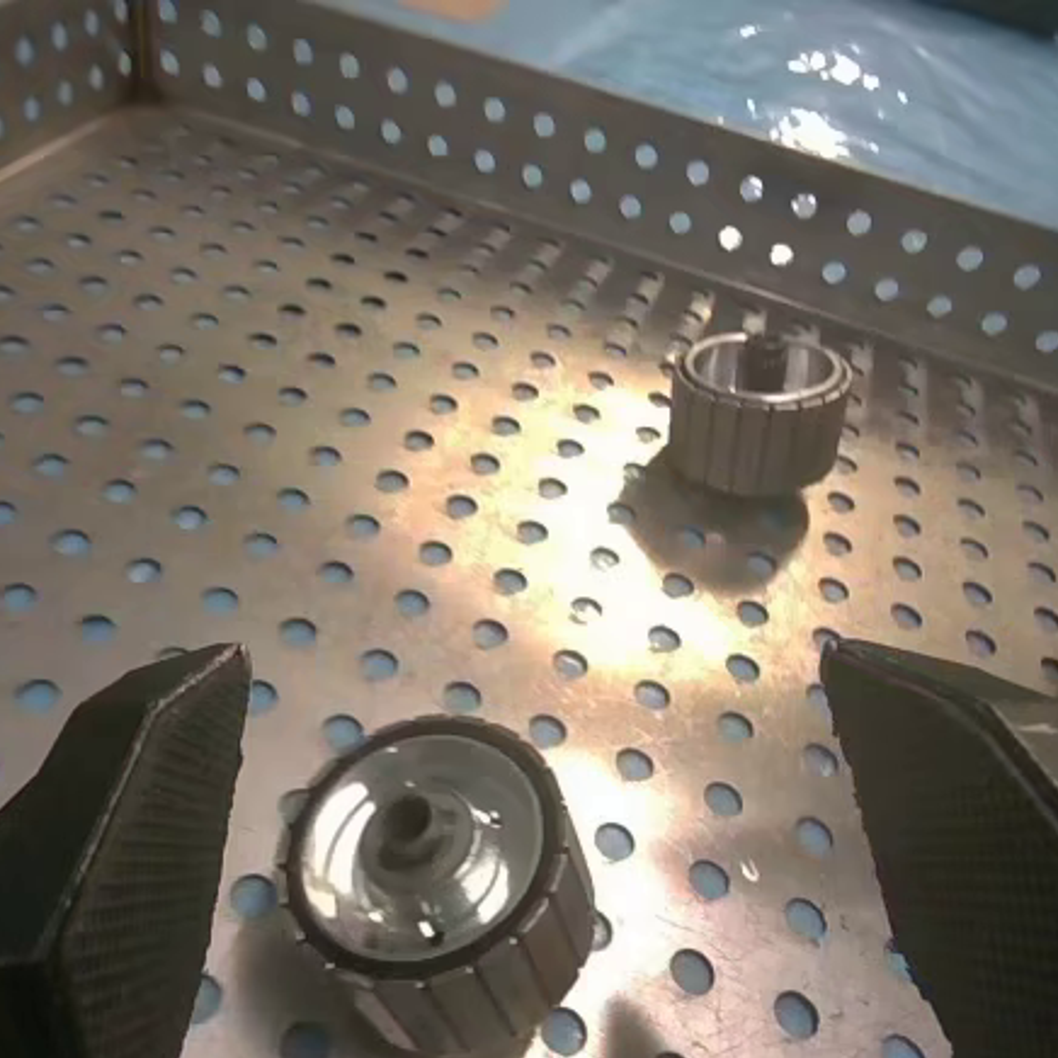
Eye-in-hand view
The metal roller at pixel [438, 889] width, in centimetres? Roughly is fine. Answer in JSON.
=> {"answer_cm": 3}
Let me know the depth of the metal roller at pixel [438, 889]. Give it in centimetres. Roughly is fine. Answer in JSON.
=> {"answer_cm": 11}
